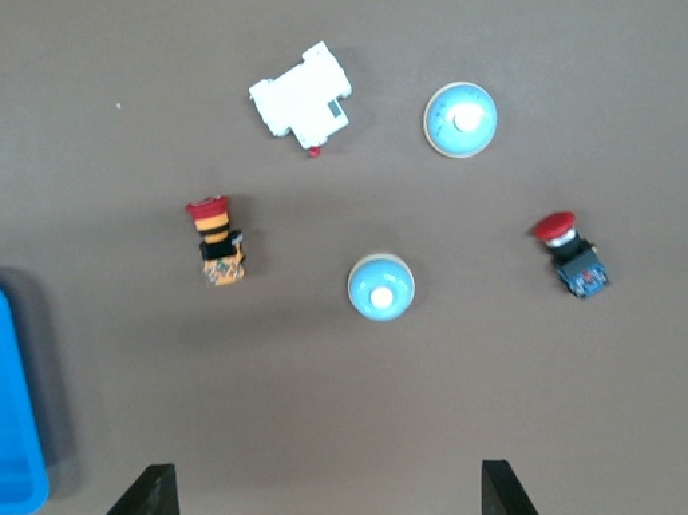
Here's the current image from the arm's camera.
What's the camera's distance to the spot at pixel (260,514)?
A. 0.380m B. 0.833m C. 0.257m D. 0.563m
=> D. 0.563m
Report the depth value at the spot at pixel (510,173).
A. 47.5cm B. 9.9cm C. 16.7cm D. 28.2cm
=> A. 47.5cm
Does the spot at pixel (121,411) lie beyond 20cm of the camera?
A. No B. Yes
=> B. Yes
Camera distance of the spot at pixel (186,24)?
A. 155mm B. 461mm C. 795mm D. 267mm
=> B. 461mm
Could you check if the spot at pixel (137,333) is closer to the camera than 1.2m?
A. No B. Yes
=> B. Yes
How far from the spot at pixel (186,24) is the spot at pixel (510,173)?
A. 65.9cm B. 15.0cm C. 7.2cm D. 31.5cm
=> D. 31.5cm
